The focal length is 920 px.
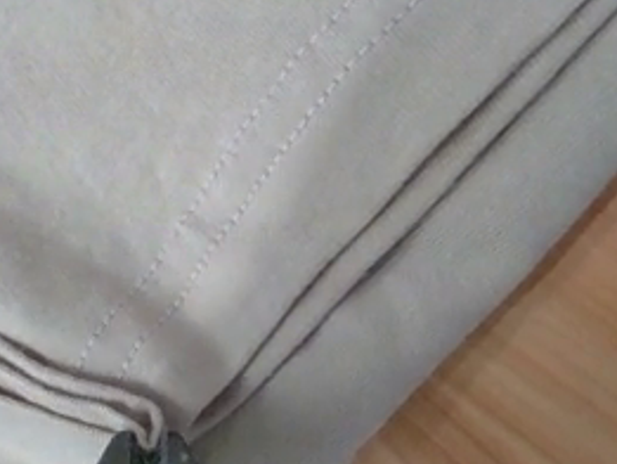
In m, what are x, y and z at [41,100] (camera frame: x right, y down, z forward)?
(-0.045, -0.022, 0.153)

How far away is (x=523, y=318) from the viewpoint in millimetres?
143

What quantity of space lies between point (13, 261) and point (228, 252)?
3.9cm

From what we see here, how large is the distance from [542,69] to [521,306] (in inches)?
1.36

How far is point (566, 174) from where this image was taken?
132mm

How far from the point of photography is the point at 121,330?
0.492ft

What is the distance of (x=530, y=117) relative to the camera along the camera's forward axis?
0.436 ft

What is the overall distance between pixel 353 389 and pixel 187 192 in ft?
0.133

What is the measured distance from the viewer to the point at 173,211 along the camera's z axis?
14.9cm

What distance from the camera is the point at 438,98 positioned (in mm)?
134

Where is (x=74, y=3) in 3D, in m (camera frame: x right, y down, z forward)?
(-0.038, -0.037, 0.149)

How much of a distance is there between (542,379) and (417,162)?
1.51 inches

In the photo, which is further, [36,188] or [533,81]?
[36,188]

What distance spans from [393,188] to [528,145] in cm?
1.9

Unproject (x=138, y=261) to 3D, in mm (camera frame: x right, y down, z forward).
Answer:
(-28, 5, 151)

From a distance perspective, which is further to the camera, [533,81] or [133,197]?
[133,197]

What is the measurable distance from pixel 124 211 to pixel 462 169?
54mm

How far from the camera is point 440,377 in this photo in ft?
0.489

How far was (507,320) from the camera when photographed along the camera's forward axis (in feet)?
0.472

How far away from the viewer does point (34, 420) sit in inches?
6.12

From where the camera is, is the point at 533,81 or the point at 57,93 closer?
the point at 533,81
